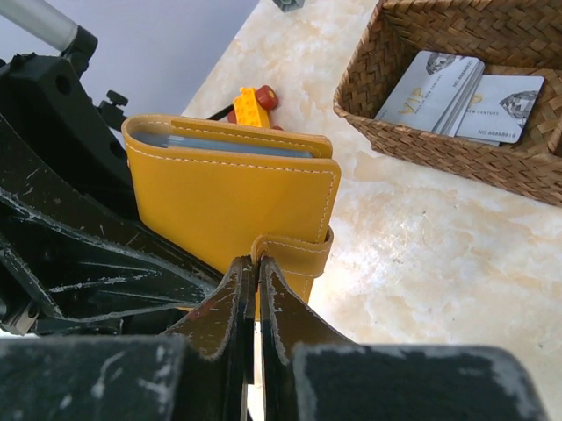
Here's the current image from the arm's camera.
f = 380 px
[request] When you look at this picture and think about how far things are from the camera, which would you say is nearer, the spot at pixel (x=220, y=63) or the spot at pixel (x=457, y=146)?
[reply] The spot at pixel (x=457, y=146)
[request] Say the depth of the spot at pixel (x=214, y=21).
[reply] Around 57.9 centimetres
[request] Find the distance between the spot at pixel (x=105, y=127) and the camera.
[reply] Around 15.8 centimetres
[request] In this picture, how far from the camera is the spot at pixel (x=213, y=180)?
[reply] Around 12.9 centimetres
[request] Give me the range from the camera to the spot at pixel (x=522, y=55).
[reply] Around 27.9 centimetres
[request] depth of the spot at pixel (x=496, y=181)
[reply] Around 26.4 centimetres
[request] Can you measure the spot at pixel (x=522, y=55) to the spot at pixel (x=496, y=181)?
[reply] Around 9.8 centimetres
